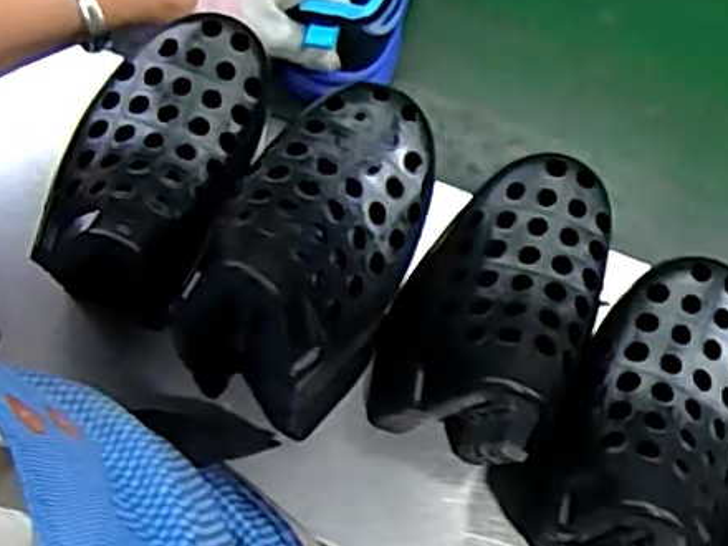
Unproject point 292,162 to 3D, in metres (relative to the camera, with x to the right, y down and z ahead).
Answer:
(-0.032, -0.049, 0.411)

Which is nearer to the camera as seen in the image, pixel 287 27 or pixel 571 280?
pixel 571 280

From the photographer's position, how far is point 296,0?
545 millimetres

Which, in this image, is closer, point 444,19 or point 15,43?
point 15,43

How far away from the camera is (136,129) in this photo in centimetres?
43.4

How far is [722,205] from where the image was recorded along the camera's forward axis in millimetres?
646

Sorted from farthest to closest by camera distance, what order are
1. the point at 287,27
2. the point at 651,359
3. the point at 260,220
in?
the point at 287,27 > the point at 651,359 > the point at 260,220

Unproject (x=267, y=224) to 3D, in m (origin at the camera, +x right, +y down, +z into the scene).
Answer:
(-0.040, -0.020, 0.383)

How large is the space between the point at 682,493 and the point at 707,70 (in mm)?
376

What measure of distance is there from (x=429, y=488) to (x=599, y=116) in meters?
0.292

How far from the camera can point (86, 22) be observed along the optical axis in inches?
18.61

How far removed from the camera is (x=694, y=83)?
2.184ft

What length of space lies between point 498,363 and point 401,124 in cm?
12.0

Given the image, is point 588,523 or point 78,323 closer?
point 588,523

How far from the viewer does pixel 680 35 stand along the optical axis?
678 millimetres

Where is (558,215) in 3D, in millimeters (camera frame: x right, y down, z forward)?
(99, -29, 474)

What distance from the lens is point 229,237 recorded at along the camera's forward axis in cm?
37.8

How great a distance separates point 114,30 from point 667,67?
1.292ft

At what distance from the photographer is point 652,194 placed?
64.8 centimetres

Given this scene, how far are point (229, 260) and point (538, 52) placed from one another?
0.391 metres

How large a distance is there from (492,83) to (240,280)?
0.365 meters

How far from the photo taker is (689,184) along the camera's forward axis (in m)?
0.650

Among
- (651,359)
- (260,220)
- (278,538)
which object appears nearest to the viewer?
(260,220)
